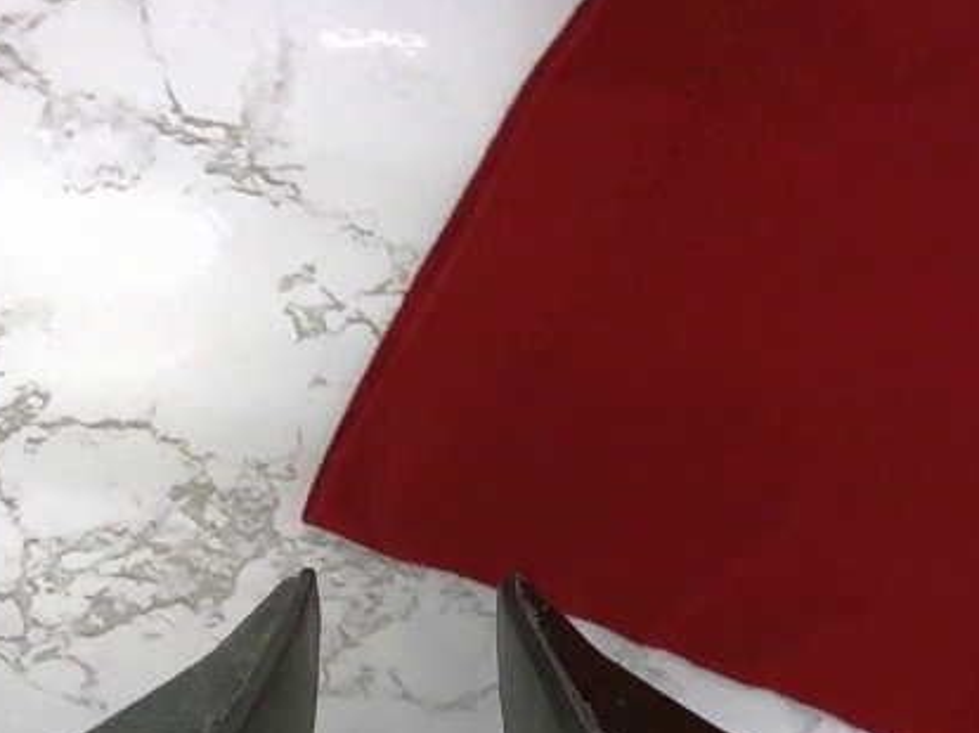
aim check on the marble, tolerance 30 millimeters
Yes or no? No.
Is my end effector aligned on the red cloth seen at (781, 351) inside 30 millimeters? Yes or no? No.
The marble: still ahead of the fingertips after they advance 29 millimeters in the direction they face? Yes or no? Yes.
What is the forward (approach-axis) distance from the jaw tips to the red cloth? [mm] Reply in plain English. Around 41 millimeters to go.
